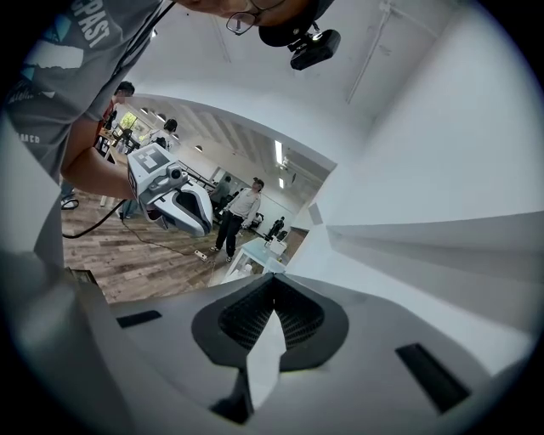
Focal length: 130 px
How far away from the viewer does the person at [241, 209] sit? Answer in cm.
Roughly 250.0 centimetres.
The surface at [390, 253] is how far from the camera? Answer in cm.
Approximately 44.5 centimetres.
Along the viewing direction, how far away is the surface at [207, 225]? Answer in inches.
Looks like 7.2 inches.
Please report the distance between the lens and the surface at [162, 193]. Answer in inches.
Roughly 7.0 inches.
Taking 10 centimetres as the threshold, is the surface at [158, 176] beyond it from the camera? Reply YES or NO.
YES.
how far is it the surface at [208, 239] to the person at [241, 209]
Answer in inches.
About 51.5 inches, straight-line.
